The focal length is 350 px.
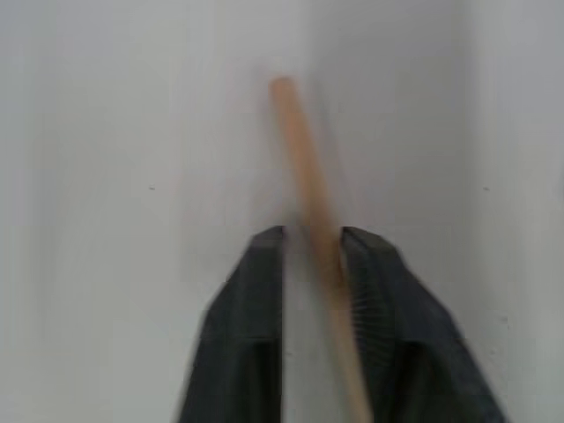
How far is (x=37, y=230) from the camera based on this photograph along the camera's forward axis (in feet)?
0.375

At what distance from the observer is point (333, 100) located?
11.0 cm

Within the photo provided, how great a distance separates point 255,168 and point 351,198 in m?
0.031

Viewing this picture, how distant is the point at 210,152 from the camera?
11.0 cm

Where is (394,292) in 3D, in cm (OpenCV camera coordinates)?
(2.2, 1.6, 6.8)

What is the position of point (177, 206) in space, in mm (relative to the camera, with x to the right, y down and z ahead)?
(-33, -2, 109)

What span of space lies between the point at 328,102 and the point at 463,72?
0.046 meters

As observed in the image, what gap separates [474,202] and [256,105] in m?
0.077

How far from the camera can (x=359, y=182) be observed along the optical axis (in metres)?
0.108

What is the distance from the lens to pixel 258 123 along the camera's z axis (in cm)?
11.0

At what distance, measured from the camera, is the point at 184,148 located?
11.0 centimetres

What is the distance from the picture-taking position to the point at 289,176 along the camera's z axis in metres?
0.108

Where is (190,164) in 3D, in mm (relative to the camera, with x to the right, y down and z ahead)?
(-29, -15, 110)

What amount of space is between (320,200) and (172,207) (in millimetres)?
46

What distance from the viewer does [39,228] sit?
114 mm

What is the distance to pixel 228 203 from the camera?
10.9 cm

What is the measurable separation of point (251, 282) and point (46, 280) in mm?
84
